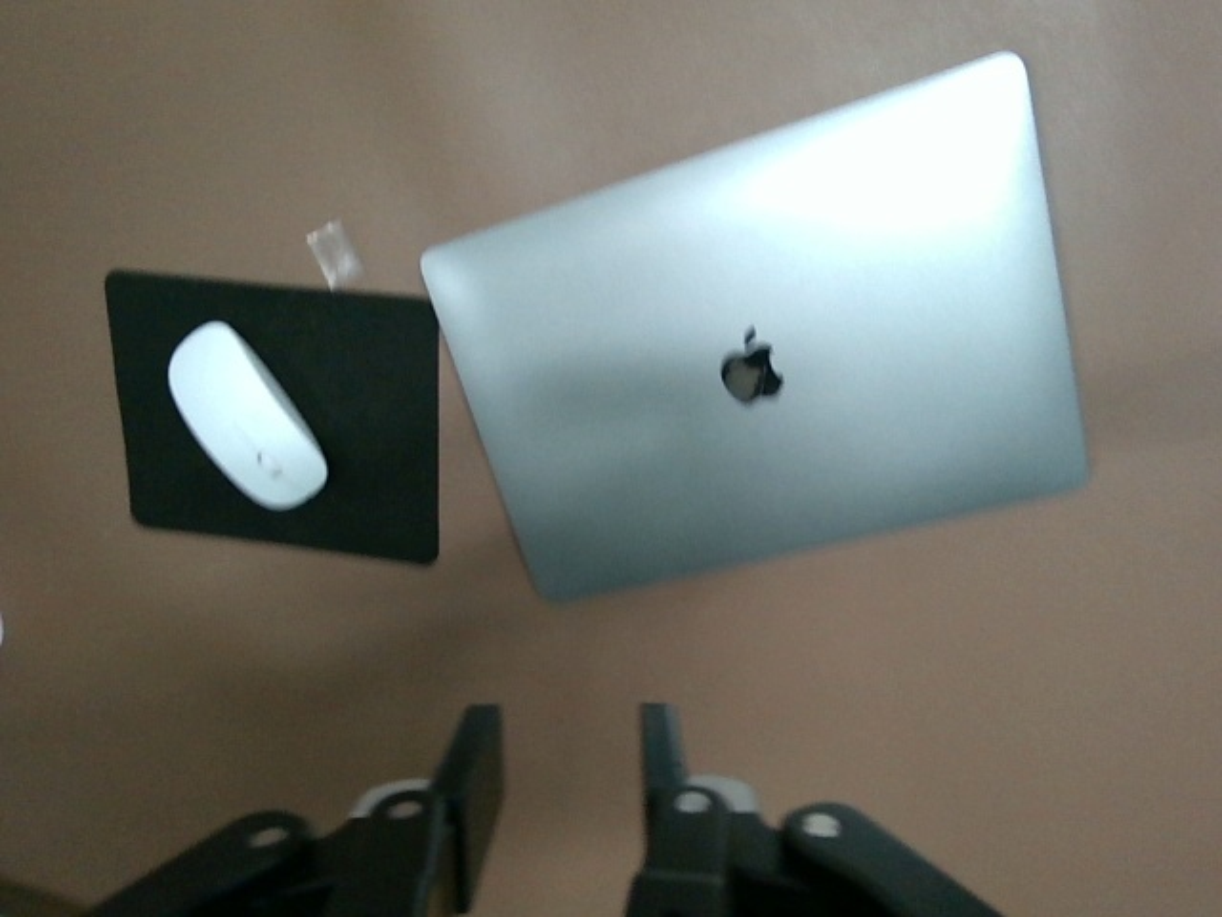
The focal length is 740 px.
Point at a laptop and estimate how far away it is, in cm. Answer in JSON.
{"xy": [783, 342], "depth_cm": 37.8}
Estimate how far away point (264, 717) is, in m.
0.504
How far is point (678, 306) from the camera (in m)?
0.380
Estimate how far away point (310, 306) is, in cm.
41.4
